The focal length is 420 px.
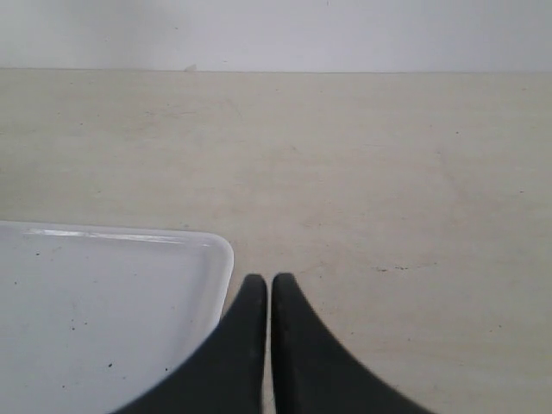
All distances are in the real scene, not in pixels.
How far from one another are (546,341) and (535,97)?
0.383 m

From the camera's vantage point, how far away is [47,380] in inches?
10.91

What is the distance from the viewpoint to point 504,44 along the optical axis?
1.932 feet

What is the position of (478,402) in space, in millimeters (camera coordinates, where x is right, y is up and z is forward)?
(121, -127, 255)

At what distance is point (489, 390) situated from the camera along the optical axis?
260mm

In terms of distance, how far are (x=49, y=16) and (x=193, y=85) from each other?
0.242 metres

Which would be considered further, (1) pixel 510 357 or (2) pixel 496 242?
(2) pixel 496 242

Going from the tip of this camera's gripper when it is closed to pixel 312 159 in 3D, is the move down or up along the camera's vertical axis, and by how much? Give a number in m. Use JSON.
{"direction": "up", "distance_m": 0.065}

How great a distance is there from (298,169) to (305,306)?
360 millimetres

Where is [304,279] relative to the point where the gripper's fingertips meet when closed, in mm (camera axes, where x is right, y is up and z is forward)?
(24, -40, 214)

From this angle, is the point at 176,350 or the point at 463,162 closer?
the point at 176,350

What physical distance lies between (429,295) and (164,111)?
40.7 centimetres

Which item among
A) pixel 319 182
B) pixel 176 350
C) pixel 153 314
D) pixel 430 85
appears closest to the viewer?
pixel 176 350

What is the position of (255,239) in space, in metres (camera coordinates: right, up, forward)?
(-0.016, -0.045, 0.373)

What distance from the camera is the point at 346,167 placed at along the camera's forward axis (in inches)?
17.75

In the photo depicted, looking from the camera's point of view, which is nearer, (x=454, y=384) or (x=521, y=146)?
(x=454, y=384)

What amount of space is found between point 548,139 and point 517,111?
66mm

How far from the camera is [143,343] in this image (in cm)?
29.5

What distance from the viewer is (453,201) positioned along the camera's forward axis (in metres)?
0.401

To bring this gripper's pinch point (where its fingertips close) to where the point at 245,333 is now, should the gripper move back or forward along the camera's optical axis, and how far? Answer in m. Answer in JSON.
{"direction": "back", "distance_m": 0.036}

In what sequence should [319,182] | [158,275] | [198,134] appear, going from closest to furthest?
[158,275], [319,182], [198,134]

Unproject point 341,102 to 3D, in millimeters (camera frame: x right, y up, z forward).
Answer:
(90, 116, 570)

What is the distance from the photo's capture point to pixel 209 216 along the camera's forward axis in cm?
40.0

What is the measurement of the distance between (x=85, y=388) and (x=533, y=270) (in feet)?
1.088

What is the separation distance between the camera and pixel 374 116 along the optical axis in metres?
0.535

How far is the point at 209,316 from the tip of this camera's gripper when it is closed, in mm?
202

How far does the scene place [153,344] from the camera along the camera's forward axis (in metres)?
0.294
